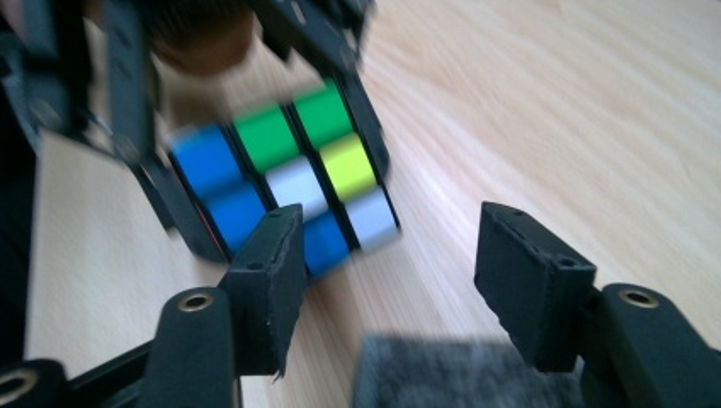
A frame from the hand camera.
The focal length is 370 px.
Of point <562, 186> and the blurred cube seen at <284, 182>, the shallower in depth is the blurred cube seen at <284, 182>.
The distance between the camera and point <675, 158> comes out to 0.23 meters.
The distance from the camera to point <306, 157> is 0.12 meters.
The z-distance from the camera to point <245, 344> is 0.07 meters.
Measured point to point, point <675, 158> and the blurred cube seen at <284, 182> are 0.25 meters apart.
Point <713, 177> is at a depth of 0.22 meters.
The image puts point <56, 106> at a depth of 0.10 meters.
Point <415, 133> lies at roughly 0.23 meters from the camera.
